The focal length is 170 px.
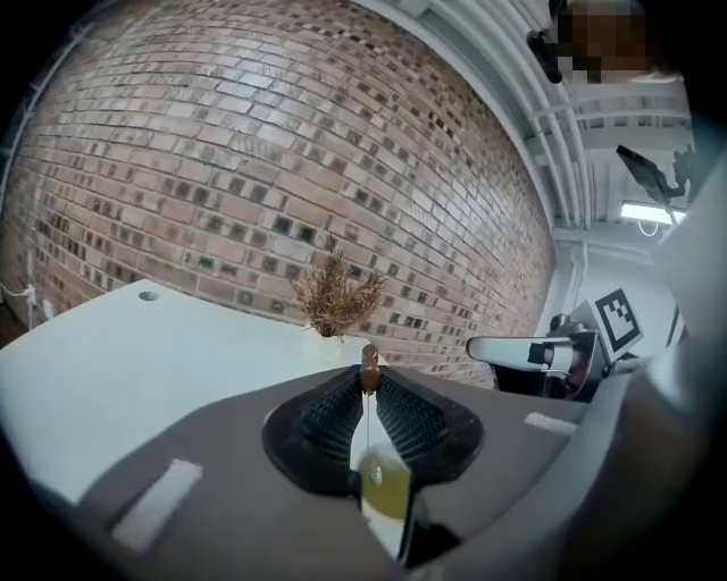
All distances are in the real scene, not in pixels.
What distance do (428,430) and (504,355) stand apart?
4.95 inches

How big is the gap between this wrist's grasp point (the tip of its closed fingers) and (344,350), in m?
0.426

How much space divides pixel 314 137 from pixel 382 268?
49.0 cm

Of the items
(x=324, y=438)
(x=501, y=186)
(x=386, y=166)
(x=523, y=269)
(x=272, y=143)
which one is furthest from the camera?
(x=523, y=269)

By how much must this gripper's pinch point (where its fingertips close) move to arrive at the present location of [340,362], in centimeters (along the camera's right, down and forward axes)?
(-7.4, 14.5, 31.8)

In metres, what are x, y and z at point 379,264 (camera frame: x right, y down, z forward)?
(0.053, -0.081, 0.610)

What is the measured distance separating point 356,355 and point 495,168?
4.249 ft

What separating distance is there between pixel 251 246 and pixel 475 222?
0.992m

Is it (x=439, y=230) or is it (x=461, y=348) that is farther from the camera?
(x=461, y=348)

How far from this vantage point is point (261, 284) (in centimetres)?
46.4

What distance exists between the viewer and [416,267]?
68.0 cm

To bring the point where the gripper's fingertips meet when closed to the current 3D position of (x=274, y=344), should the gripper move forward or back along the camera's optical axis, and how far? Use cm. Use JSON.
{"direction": "forward", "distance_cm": 27.6}

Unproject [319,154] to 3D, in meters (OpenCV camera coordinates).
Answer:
(-0.138, -0.404, 0.436)

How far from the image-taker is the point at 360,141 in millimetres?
470

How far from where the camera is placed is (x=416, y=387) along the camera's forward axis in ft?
0.254

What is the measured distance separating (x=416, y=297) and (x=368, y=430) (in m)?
0.559

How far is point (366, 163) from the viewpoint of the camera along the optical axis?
19.61 inches

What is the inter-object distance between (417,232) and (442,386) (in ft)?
2.121

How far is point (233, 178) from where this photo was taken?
14.13 inches

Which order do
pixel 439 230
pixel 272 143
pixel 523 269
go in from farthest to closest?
pixel 523 269 > pixel 439 230 > pixel 272 143

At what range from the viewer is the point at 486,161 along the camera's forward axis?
28.87 inches

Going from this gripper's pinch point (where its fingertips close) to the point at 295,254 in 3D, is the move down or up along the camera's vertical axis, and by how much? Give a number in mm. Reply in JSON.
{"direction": "up", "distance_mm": 152}

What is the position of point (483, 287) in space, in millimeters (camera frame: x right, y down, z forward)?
(729, 1, 938)

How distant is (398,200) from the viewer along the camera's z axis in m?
0.576

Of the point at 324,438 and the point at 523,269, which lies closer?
the point at 324,438

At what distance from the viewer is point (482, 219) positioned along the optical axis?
799 millimetres
